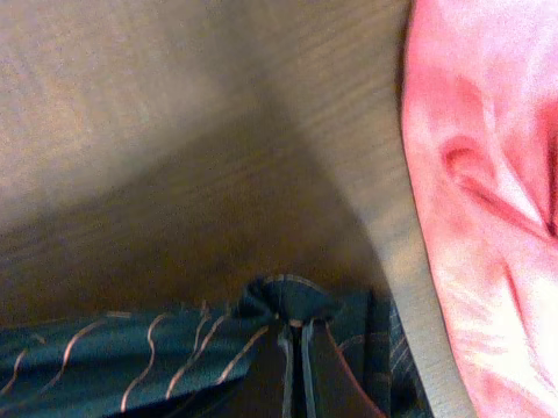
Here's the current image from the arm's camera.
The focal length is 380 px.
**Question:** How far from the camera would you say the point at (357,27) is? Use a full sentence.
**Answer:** The camera sees the point at (357,27) at a depth of 18.1 cm.

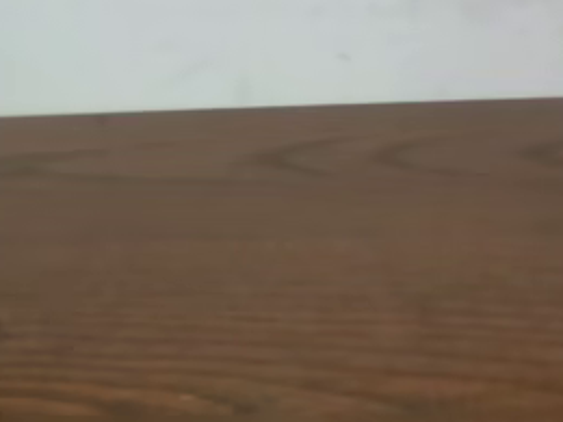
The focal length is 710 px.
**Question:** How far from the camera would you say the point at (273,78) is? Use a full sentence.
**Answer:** The camera sees the point at (273,78) at a depth of 60.6 cm.

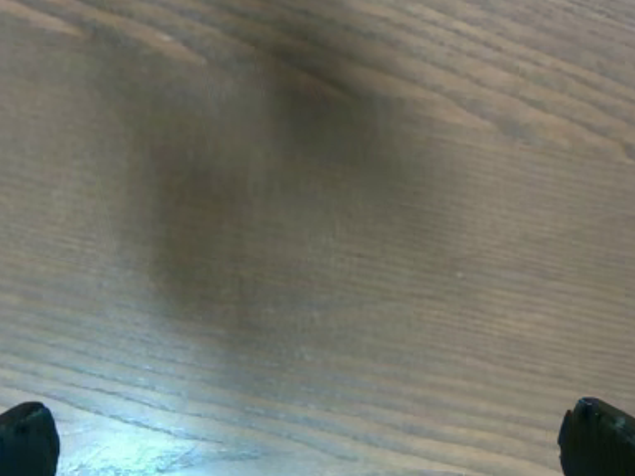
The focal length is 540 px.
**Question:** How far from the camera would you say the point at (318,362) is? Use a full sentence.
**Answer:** The camera sees the point at (318,362) at a depth of 26.1 cm.

